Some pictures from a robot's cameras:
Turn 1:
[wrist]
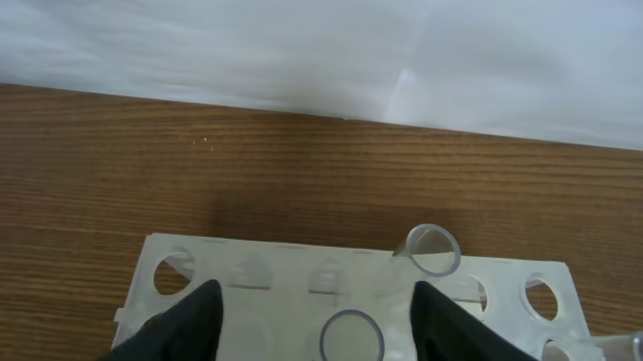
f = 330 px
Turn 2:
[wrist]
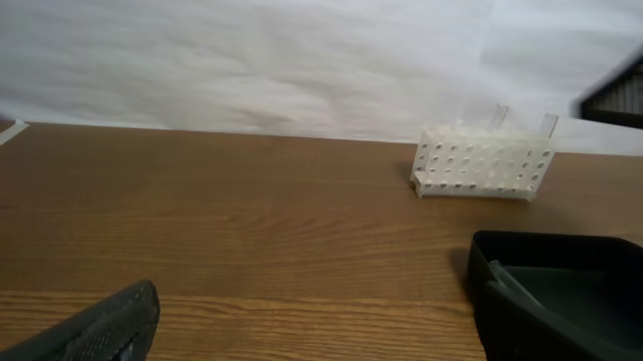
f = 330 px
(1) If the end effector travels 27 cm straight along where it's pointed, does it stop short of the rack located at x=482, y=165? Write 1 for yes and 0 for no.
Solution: 1
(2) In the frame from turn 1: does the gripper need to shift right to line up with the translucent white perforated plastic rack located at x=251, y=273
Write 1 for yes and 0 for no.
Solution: 0
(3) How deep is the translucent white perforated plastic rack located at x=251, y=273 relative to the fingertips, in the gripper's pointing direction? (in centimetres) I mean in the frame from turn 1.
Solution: Measured along the approach axis, the fingertips are short of the translucent white perforated plastic rack located at x=251, y=273 by 2.9 cm.
